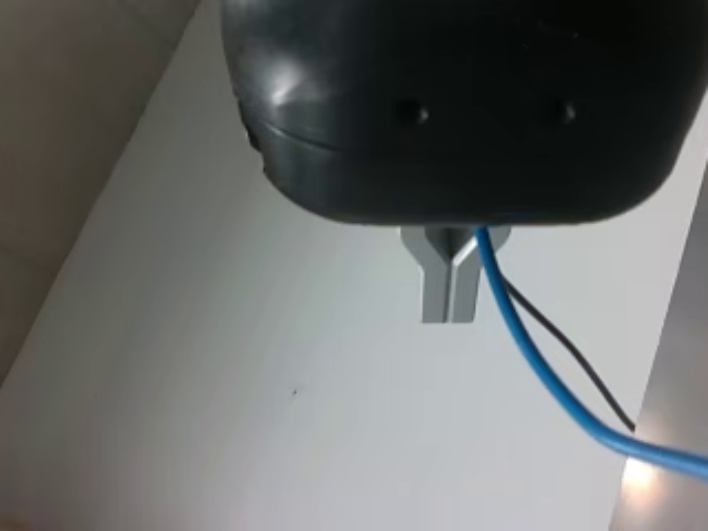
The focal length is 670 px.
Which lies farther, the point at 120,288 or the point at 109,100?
the point at 109,100

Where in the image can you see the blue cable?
(549, 388)

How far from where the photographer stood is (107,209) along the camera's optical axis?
224.7cm

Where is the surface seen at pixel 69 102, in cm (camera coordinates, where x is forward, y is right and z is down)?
(222.7, -90.2, -51.6)

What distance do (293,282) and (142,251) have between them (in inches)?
25.79

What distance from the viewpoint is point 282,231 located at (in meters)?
1.662

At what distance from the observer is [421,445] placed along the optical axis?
116.5 cm

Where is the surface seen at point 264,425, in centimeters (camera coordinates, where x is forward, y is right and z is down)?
(140.5, -18.6, 33.4)

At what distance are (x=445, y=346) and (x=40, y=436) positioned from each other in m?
1.241

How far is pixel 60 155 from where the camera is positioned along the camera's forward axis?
222.4 cm

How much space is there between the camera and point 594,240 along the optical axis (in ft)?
3.733

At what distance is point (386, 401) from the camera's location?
1.251m

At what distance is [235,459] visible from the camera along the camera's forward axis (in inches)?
55.66

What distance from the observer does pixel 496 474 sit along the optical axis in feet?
3.477

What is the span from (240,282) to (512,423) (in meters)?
0.826

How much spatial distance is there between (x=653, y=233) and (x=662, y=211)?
0.136ft

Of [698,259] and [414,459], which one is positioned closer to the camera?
[698,259]

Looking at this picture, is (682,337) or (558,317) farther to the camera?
(558,317)
